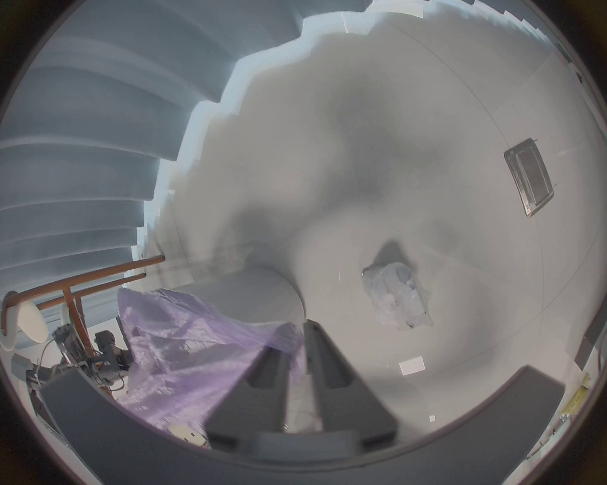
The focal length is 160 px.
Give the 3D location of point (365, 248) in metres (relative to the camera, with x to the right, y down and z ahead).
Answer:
(0.097, 0.009, 0.246)

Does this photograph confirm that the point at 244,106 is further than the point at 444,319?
Yes

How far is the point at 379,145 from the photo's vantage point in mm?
212

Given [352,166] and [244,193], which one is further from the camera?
[244,193]

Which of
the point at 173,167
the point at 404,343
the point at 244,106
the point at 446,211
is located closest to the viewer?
the point at 446,211

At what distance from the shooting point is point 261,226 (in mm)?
314

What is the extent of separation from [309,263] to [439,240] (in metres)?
0.212

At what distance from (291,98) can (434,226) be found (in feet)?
1.094

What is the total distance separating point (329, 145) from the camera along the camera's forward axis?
0.242 metres

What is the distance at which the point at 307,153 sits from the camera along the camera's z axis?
0.845 feet

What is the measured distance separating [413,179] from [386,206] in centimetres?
5.7

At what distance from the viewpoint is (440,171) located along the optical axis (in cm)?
17.9

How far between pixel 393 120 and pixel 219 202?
37.8 centimetres

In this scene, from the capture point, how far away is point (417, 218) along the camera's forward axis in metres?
0.206

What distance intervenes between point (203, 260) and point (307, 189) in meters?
0.341

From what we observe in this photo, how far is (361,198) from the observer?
0.237 m

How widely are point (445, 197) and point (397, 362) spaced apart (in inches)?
11.57

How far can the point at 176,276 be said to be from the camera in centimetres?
48.9

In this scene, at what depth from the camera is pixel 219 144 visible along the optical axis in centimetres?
33.0

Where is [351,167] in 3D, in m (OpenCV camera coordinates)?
(0.076, -0.117, 0.235)

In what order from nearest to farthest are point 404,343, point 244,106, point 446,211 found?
point 446,211 < point 404,343 < point 244,106

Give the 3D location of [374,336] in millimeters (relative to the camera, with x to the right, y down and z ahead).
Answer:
(127, 165, 252)

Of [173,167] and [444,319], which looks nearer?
[444,319]
